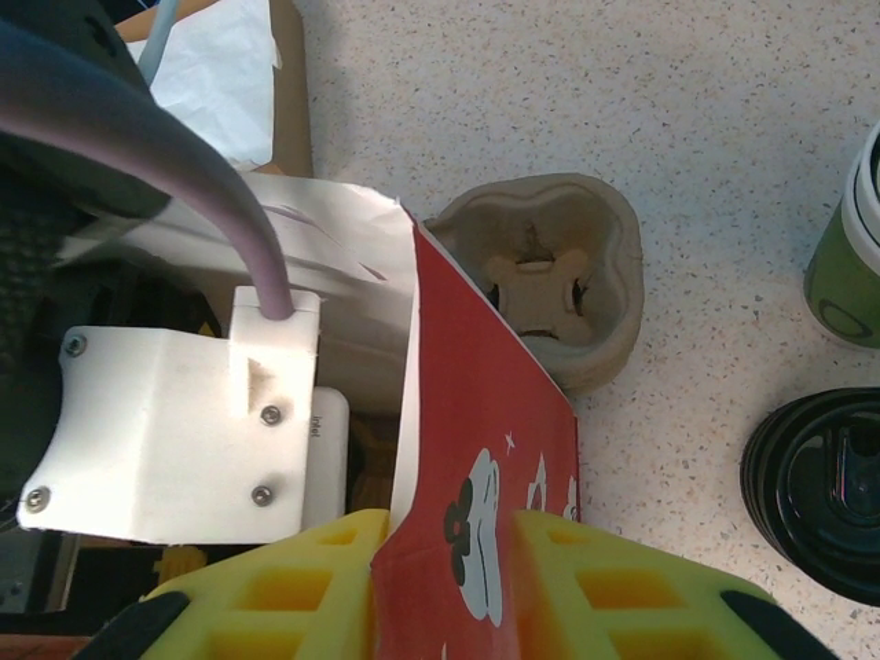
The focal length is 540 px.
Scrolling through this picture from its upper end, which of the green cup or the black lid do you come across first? The green cup
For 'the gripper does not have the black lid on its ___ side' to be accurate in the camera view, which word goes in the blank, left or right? Left
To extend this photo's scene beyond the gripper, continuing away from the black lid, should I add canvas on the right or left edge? Left
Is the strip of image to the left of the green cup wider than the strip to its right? Yes
